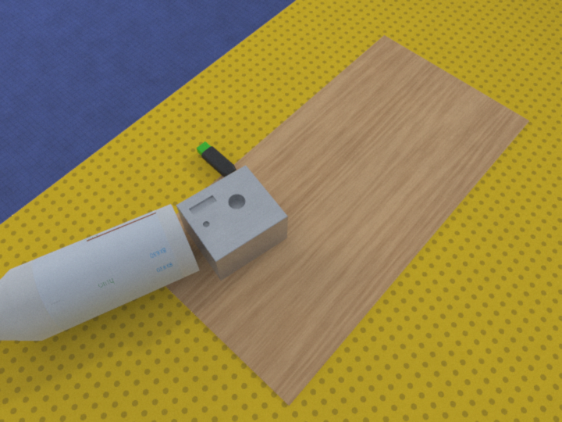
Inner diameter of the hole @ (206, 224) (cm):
0.6 cm
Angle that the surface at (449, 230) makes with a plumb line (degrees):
90°
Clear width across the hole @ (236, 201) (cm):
1.6 cm
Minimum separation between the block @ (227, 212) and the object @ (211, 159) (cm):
2.2 cm
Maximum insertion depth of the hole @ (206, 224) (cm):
0.4 cm
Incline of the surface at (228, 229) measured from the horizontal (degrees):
0°
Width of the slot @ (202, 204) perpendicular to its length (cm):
0.8 cm
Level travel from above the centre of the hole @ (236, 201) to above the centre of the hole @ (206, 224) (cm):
3.6 cm
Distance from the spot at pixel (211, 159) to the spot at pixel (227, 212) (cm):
9.5 cm
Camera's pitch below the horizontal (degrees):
61°
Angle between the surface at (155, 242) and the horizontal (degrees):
18°
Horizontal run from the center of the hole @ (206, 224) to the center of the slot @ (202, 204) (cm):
2.1 cm
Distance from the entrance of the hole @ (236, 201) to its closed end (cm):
1.1 cm
